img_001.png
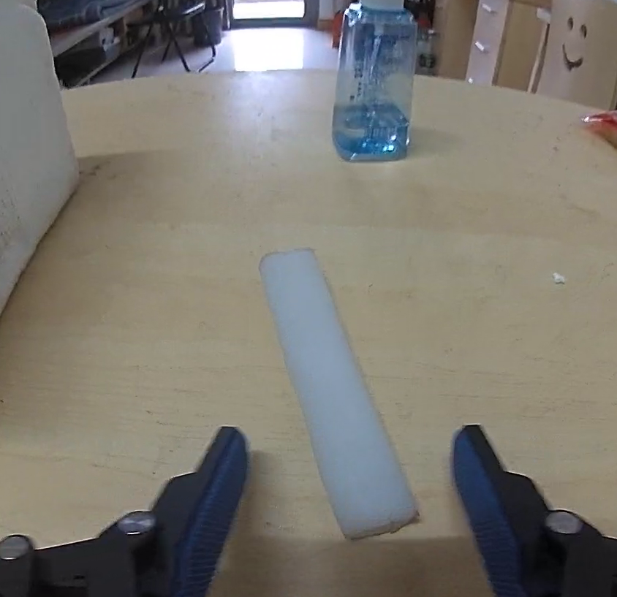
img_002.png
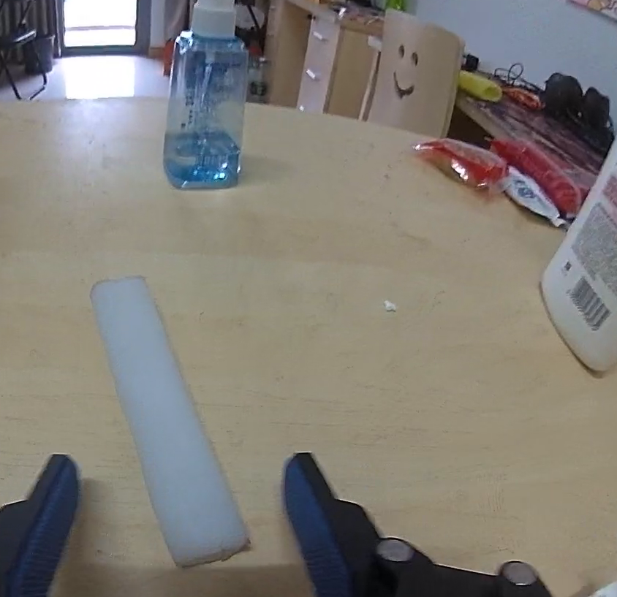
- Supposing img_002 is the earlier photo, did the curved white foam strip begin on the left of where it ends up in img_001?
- yes
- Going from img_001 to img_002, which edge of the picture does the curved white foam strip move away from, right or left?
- right
